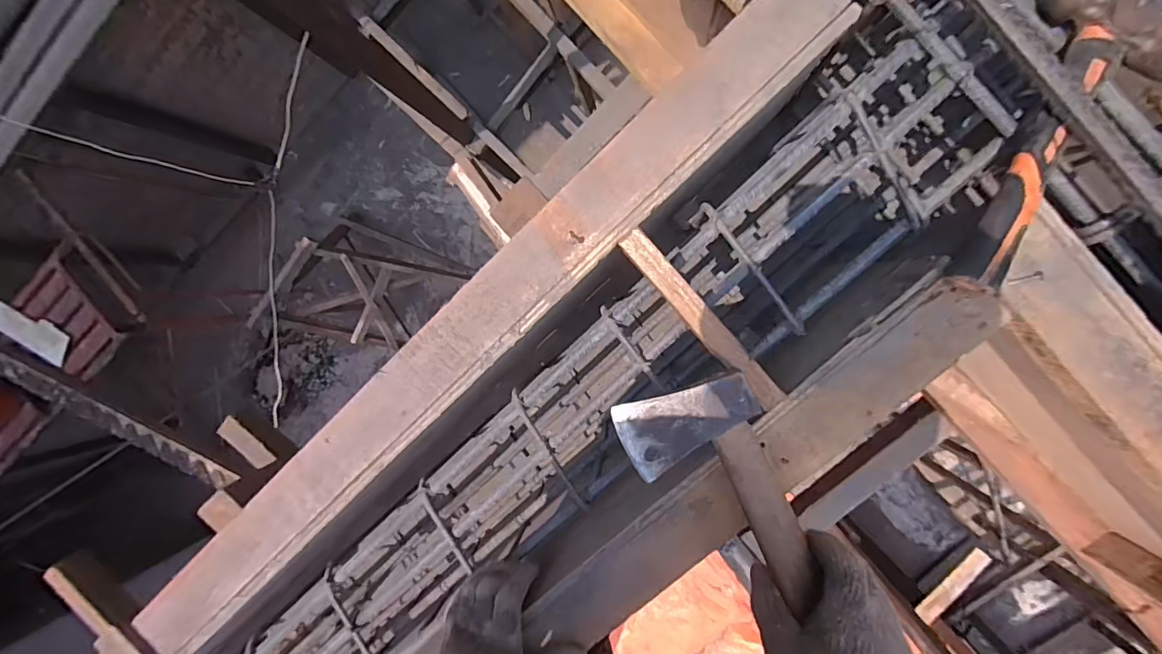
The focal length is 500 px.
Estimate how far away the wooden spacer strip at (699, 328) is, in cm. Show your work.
Endpoints: (627, 236), (775, 405)
Physical size ≈ 19.9 cm
Size in the image = √((775 - 627)² + (405 - 236)²) = 225 px
Distance = focal length × physical size / size in the image = 500 × 19.9 / 225 = 44.2 cm
